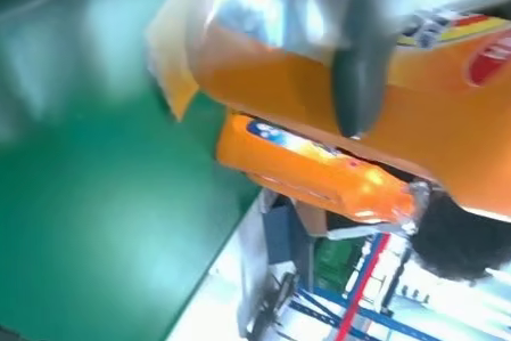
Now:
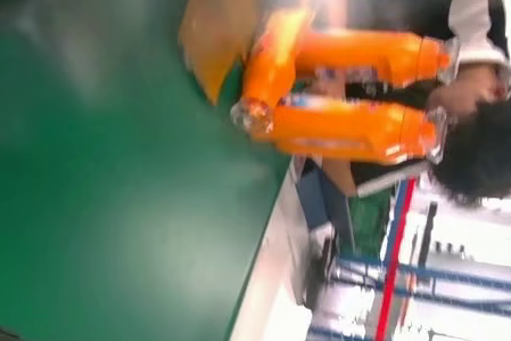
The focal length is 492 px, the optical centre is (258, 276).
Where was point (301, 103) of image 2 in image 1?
[277, 138]
